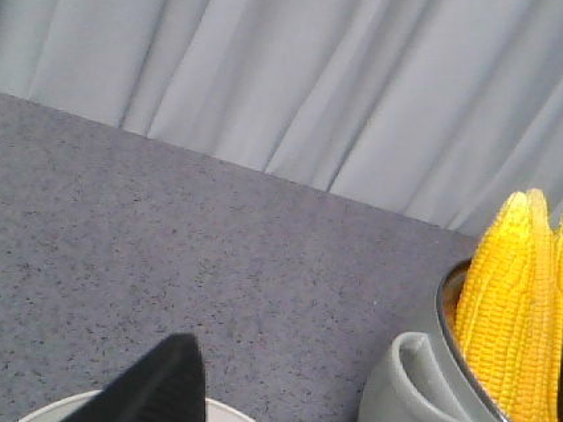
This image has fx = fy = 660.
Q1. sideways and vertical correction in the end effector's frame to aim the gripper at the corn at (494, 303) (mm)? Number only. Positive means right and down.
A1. (+76, +139)

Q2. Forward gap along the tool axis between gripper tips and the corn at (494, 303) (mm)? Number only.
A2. 263

